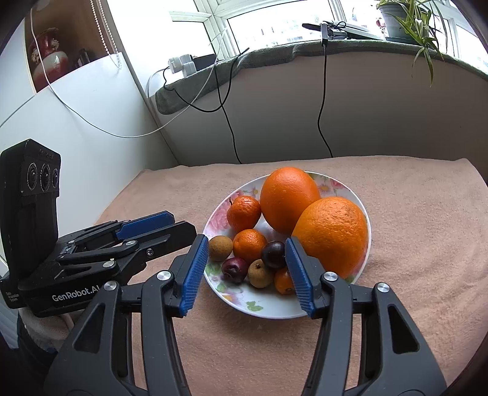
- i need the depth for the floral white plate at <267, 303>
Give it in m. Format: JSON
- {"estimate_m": 0.138}
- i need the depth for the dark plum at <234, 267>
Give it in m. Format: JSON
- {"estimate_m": 0.160}
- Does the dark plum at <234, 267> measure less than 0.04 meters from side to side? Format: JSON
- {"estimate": true}
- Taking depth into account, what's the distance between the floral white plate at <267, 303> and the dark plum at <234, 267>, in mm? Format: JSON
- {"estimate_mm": 44}
